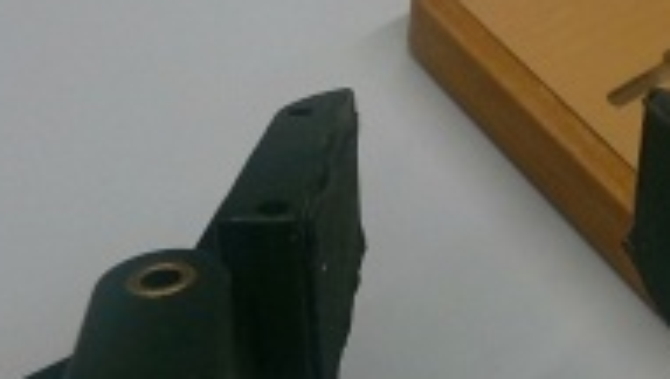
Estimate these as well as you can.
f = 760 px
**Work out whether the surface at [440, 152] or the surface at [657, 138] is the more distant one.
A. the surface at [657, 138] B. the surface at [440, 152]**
B

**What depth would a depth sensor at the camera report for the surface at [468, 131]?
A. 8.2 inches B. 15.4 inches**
A

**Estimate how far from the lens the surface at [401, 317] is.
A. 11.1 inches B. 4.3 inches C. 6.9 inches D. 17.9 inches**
C

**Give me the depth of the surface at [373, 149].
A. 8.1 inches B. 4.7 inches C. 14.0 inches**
A

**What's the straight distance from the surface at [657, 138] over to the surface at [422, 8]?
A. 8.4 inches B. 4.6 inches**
B

